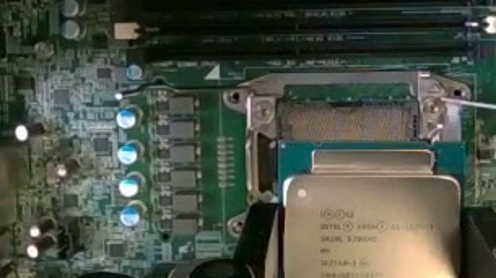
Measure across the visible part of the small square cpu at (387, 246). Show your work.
True size ≈ 3.9 cm
Opposite edges: (283, 246), (459, 246)
Size in the image = 459 - 283 = 176 px
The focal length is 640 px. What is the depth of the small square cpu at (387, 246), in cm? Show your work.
Depth = focal length * true size / size in the image = 640 * 3.9 / 176 = 14.2 cm
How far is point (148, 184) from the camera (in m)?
0.274
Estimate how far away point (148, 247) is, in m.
0.276
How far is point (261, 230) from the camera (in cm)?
13.4
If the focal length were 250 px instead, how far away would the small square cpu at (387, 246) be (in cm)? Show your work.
Depth = focal length * true size / size in the image = 250 * 3.9 / 176 = 5.5 cm
